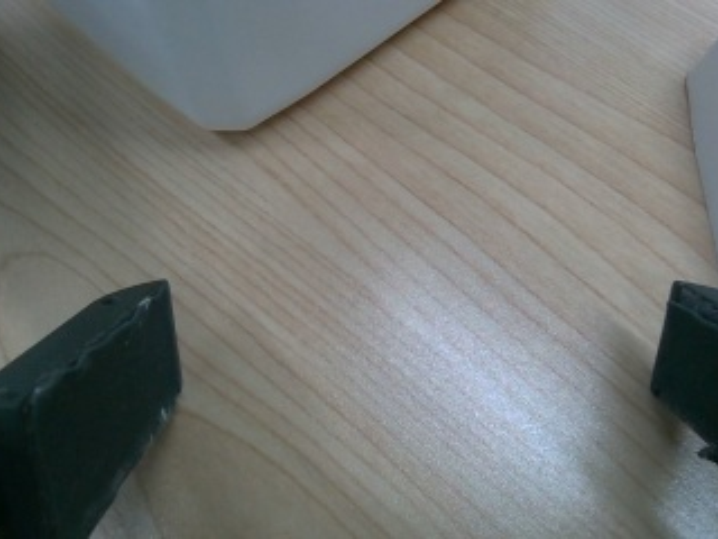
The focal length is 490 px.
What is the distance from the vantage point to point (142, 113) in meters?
0.131

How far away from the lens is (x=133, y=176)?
122 millimetres

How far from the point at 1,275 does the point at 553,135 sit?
0.445 feet

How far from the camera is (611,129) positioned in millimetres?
124

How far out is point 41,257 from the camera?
11.3 centimetres

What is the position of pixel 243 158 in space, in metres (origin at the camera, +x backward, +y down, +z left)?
(-0.123, -0.028, 0.029)

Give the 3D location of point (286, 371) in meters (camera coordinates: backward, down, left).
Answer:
(-0.099, 0.021, 0.015)

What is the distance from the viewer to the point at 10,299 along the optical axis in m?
0.108

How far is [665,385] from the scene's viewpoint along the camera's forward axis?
8.4 cm

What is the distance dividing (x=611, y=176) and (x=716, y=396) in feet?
0.210

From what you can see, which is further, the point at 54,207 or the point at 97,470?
the point at 54,207

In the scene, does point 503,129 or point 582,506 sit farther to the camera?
point 503,129

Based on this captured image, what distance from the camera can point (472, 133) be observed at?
0.125 m

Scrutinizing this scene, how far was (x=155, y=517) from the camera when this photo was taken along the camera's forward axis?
8.8 cm

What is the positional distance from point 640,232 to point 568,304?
0.087 feet

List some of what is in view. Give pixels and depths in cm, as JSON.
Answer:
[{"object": "bin", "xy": [234, 57], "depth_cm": 10.1}]

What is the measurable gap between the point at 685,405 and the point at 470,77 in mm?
97

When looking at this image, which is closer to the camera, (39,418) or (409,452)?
(39,418)
